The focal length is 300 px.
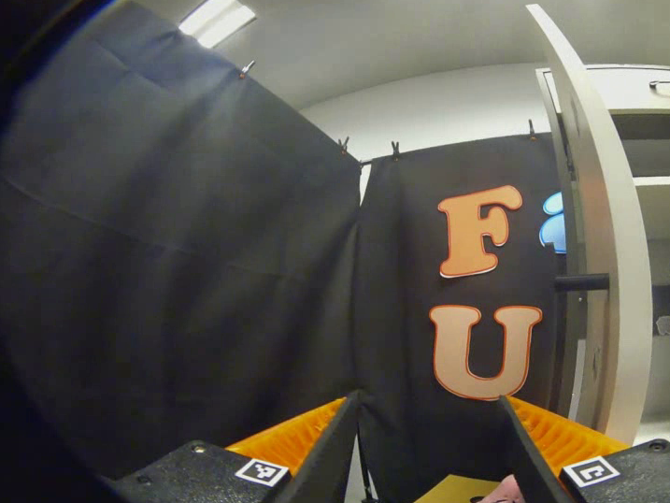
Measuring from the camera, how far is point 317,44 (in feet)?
5.36

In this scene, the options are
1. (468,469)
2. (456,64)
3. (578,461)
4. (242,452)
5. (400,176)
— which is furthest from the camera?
(456,64)

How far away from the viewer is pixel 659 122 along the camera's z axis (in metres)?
0.21

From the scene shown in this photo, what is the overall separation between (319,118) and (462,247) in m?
1.85

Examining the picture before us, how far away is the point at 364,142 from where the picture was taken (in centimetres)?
176.0

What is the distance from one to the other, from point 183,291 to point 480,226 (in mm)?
768

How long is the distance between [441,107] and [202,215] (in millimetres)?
1544

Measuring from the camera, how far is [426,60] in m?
1.58

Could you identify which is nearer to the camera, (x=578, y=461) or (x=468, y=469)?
(x=578, y=461)

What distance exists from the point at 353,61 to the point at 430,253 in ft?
5.94

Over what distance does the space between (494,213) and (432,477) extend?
3.374 ft

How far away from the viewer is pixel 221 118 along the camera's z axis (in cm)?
59.3

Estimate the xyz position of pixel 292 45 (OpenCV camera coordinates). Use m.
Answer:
(-0.451, -1.624, 1.651)

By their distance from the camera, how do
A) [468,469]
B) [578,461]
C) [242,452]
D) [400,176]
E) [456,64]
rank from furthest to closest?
[456,64]
[400,176]
[468,469]
[242,452]
[578,461]

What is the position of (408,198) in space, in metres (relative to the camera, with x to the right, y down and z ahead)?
(0.242, -0.203, 0.966)

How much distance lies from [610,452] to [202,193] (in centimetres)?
65.9

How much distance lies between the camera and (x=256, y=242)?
0.67 meters

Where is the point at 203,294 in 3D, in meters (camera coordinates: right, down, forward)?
(-0.259, 0.087, 0.533)

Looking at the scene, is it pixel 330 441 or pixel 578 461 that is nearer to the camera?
pixel 578 461

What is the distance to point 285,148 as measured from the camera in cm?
77.9

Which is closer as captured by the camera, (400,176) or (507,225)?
(507,225)

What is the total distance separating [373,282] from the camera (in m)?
0.89

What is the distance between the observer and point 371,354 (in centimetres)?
82.1
